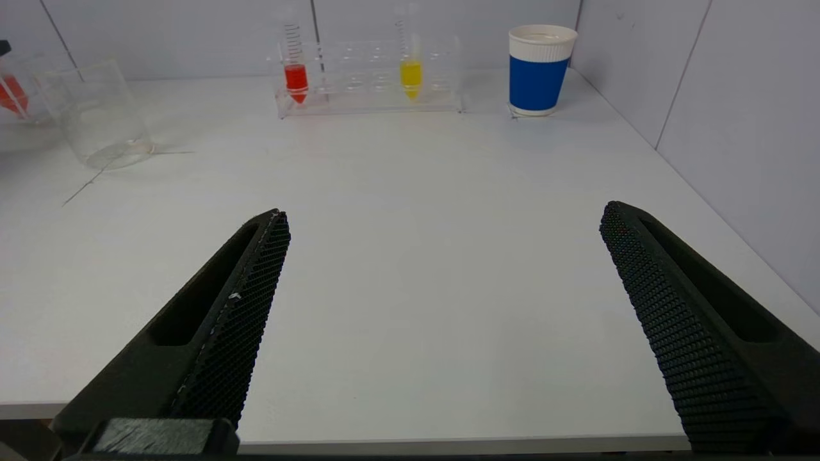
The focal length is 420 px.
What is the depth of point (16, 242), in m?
0.350
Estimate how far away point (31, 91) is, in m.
0.570
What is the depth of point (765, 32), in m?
0.298
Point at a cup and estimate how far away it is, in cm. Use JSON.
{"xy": [542, 42], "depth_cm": 45.5}
